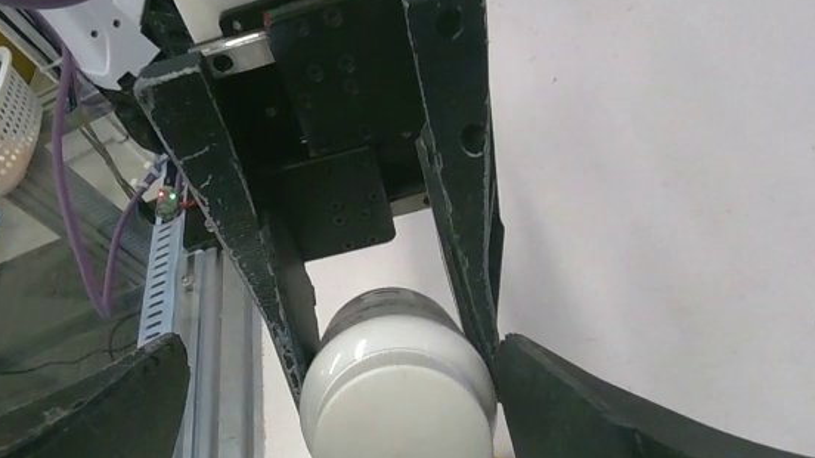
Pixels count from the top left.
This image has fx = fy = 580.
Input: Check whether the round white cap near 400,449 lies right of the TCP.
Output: Yes
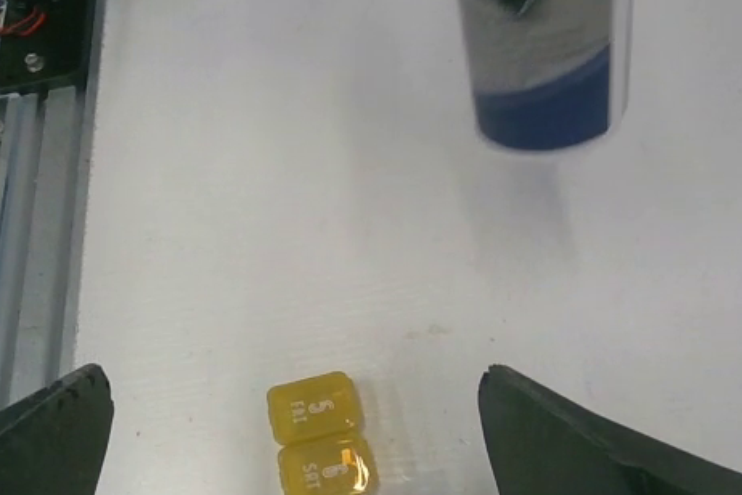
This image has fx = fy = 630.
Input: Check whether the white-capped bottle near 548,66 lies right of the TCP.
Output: Yes
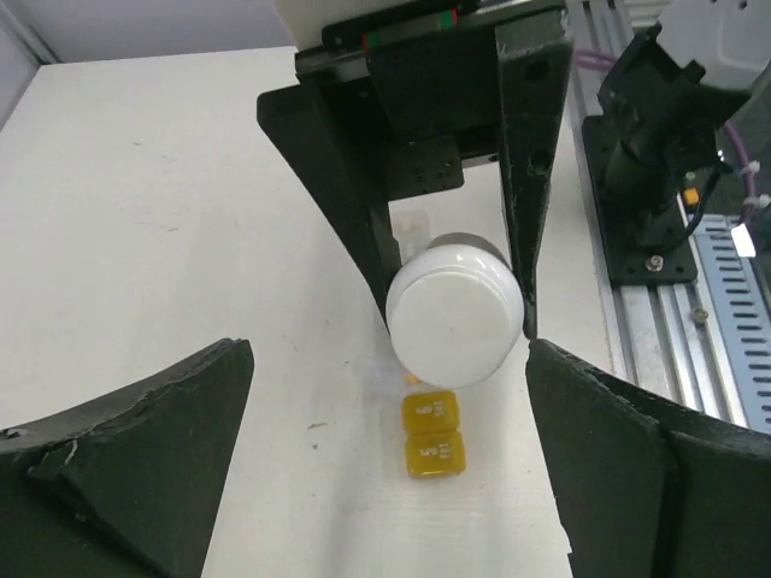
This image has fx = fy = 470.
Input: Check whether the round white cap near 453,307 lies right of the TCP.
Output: Yes
